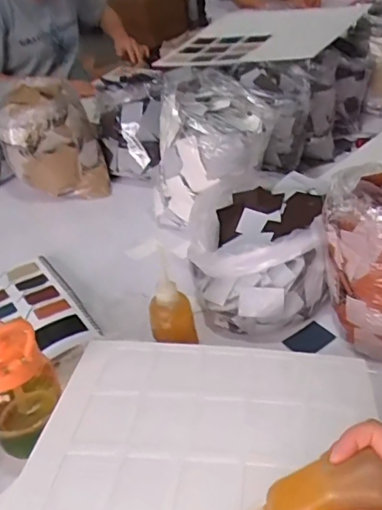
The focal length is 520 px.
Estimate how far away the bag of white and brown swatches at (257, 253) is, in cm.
83.5
